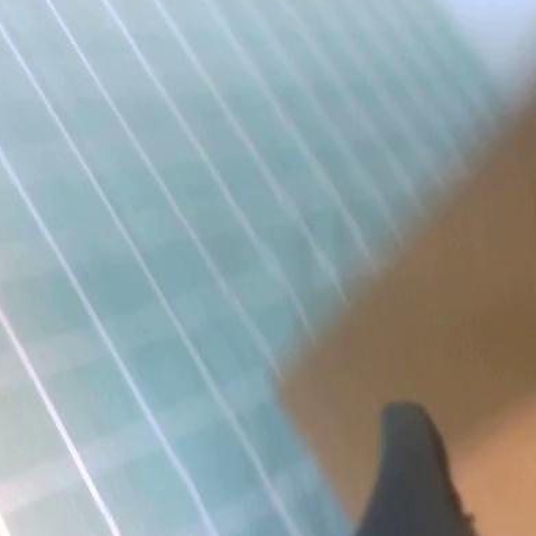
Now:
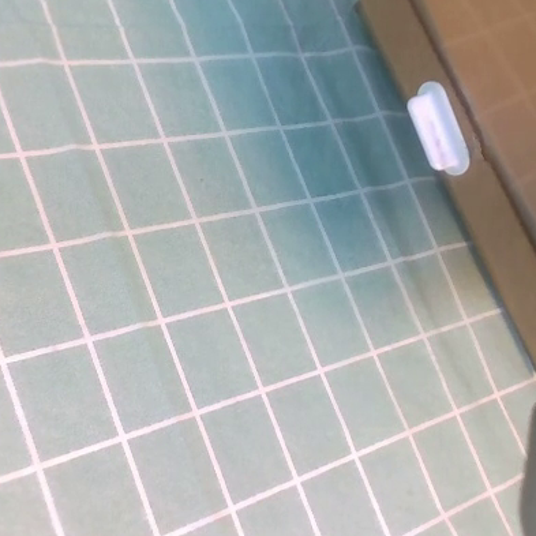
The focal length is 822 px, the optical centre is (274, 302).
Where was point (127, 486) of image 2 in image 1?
out of view
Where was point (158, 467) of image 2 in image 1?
out of view
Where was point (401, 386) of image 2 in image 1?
out of view
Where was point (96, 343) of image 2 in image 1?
out of view
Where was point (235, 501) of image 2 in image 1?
out of view
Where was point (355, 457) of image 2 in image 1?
out of view
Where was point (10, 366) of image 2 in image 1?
out of view
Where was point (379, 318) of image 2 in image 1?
out of view
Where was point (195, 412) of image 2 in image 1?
out of view
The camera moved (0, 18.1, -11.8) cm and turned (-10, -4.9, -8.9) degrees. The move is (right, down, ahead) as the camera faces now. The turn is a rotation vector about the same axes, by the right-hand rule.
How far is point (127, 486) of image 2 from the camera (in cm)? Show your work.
Match in image 1: out of view, so can't triangulate
Depth by eye ≈ 36.3 cm
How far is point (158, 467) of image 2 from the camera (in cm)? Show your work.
Match in image 1: out of view, so can't triangulate
Depth by eye ≈ 37.4 cm
